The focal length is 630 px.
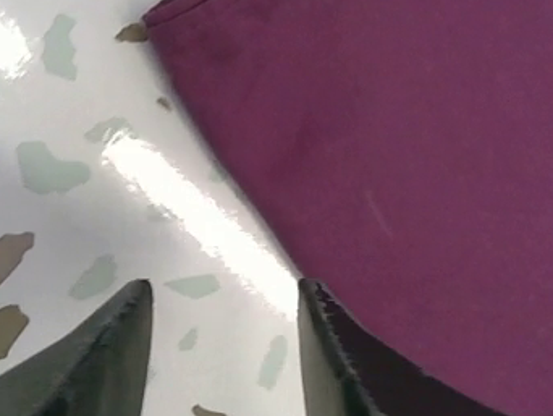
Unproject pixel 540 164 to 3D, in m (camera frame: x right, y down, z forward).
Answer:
(0.108, -0.018, 0.260)

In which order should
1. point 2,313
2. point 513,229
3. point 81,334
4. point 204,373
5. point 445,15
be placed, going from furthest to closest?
1. point 513,229
2. point 445,15
3. point 204,373
4. point 2,313
5. point 81,334

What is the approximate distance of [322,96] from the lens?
21.7 centimetres

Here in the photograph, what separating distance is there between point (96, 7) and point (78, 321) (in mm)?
96

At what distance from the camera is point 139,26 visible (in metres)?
0.192

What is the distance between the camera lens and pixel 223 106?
0.666 ft

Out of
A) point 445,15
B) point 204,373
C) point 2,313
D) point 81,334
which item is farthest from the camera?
point 445,15

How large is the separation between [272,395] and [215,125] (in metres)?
0.096

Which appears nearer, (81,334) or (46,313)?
(81,334)

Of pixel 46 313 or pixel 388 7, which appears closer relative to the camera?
pixel 46 313

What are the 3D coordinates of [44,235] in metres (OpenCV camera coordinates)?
(-0.069, 0.008, 0.187)

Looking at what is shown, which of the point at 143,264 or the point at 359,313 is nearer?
the point at 143,264

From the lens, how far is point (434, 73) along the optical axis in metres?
0.235

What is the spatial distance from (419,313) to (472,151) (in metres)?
0.066

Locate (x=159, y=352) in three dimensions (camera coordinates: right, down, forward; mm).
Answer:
(-38, 46, 205)

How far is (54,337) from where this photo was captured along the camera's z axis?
0.627 feet

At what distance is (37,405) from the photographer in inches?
3.09

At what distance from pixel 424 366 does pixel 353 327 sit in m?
0.146

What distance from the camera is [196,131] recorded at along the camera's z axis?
0.202 meters

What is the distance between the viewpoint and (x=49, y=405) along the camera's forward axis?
7.8 centimetres

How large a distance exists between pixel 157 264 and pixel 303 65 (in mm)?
82

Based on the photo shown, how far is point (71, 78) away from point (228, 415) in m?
0.122

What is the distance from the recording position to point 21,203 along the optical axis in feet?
0.602
